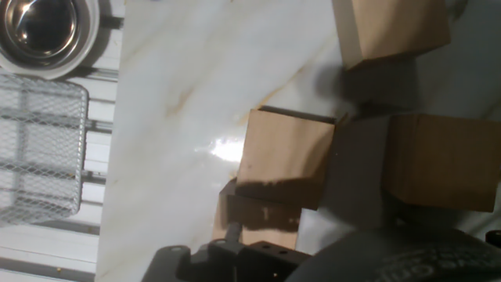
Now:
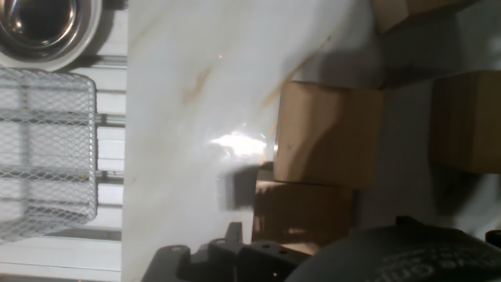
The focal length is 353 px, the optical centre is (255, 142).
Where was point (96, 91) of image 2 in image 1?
[89, 99]
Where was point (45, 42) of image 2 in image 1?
[47, 53]
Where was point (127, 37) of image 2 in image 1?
[121, 54]
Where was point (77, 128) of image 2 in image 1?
[68, 131]
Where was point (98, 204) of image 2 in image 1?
[81, 201]
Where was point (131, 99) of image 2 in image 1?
[120, 108]
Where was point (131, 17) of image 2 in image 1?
[125, 36]
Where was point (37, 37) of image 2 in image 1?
[41, 48]
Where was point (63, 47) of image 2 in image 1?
[63, 58]
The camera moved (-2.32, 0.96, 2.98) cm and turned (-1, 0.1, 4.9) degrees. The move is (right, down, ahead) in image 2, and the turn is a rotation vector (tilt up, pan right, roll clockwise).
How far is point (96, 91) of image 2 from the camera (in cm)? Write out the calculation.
Same point in image 1: (89, 99)
Lens distortion: small
Without the rotation = (89, 99) rotated by (1, -0.1, -4.9) degrees = (85, 107)
Parallax in y = 107 − 91 = 16 px
Pixels from centre = 107 − 142 = -35 px
Depth = (focal length × move down − pixels from centre × move ahead) / parallax = (353 × 0.96 − (-35) × 2.98) / 16 = (338.88 − (-104.3)) / 16 = 443.18 / 16 = 27.7 cm
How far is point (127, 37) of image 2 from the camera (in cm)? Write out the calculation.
Same point in image 1: (121, 54)
Lens distortion: small
Without the rotation = (121, 54) rotated by (1, -0.1, -4.9) degrees = (112, 59)
Parallax in y = 59 − 37 = 22 px
Pixels from centre = 59 − 142 = -83 px
Depth = (focal length × move down − pixels from centre × move ahead) / parallax = (353 × 0.96 − (-83) × 2.98) / 22 = (338.88 − (-247.34)) / 22 = 586.22 / 22 = 26.6 cm
